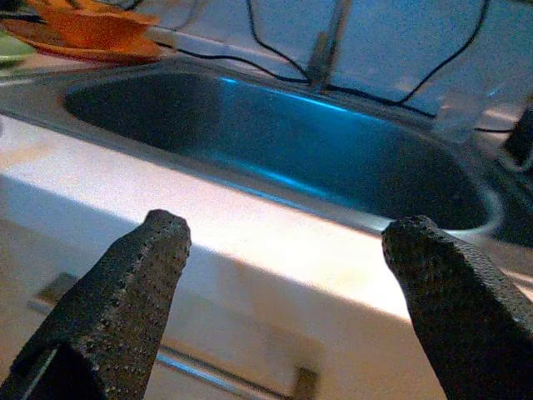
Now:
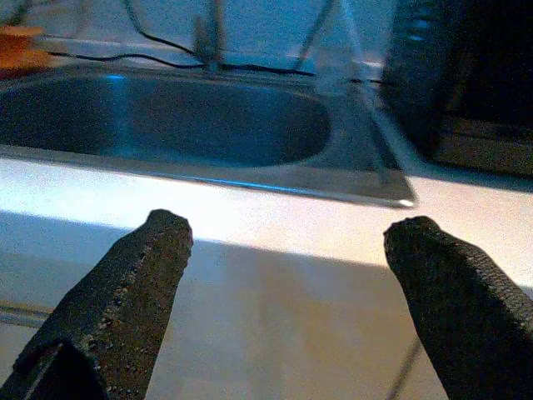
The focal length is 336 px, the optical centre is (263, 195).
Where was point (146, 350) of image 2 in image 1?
on the gripper
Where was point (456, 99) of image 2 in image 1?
out of view
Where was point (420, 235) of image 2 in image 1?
on the gripper
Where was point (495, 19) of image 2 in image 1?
out of view
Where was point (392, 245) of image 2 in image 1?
on the gripper
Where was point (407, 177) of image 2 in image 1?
out of view
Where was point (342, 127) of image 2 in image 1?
[489, 186]
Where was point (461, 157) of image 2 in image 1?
out of view
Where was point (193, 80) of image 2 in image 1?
[299, 96]
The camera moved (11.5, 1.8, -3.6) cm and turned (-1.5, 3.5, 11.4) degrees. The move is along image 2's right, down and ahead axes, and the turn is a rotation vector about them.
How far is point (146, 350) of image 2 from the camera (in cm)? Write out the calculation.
Same point in image 1: it moves with the camera, so can't triangulate
Estimated depth ≈ 7.2 cm
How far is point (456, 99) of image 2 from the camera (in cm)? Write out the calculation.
Same point in image 1: out of view, so can't triangulate
Estimated depth ≈ 26.5 cm
